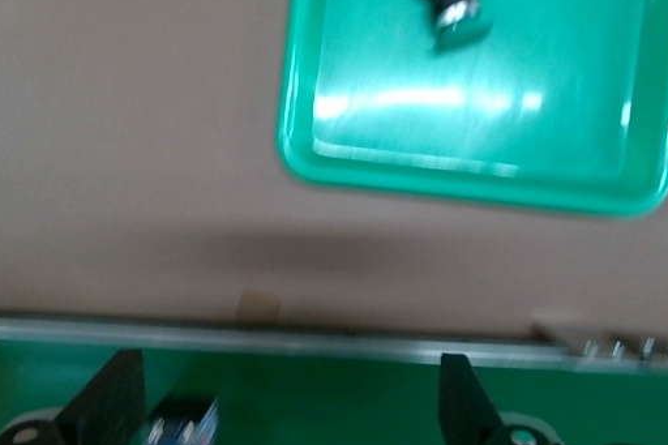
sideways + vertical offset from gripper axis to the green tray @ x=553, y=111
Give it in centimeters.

Shift 16.4 cm to the right and 8.6 cm up.

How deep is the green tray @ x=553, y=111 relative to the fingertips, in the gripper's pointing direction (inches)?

7.3 in ahead.

